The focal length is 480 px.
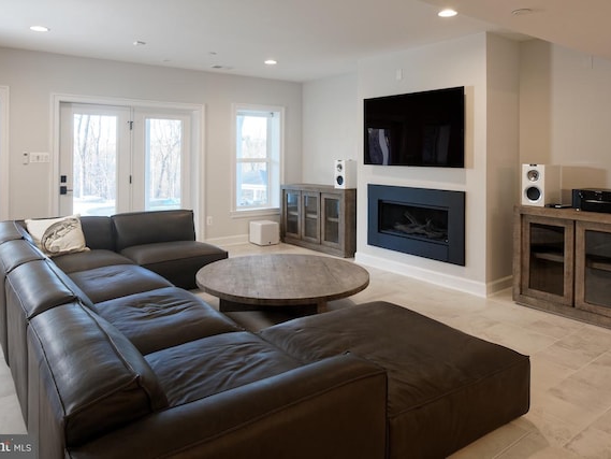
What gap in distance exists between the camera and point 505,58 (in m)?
4.51

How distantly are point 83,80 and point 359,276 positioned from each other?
167 inches

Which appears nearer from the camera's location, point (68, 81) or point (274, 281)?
point (274, 281)

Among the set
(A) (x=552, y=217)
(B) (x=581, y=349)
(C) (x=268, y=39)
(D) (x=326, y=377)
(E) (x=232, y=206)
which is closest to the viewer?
(D) (x=326, y=377)

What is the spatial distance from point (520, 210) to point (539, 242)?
316mm

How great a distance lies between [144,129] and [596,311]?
544 cm

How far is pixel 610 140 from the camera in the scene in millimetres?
4097

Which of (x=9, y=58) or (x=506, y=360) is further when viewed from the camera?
(x=9, y=58)

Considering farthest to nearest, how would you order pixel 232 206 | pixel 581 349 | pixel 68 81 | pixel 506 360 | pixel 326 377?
pixel 232 206
pixel 68 81
pixel 581 349
pixel 506 360
pixel 326 377

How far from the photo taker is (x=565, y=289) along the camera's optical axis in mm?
3875

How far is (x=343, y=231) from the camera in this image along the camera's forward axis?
619 cm

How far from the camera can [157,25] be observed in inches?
167

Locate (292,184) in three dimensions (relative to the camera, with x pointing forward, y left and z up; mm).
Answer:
(7250, 196, 687)

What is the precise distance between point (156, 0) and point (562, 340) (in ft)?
12.7

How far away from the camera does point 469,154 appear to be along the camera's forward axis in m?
4.55

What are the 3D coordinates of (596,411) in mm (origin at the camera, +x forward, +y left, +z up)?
(2422, -1481, -923)

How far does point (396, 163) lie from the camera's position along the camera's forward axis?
17.0ft

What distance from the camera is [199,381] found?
1.78m

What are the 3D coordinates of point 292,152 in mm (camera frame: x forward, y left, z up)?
(7461, 202, 1212)

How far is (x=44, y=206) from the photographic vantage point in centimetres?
550

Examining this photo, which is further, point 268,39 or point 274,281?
point 268,39

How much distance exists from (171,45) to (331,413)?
181 inches

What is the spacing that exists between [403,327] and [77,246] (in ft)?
10.1
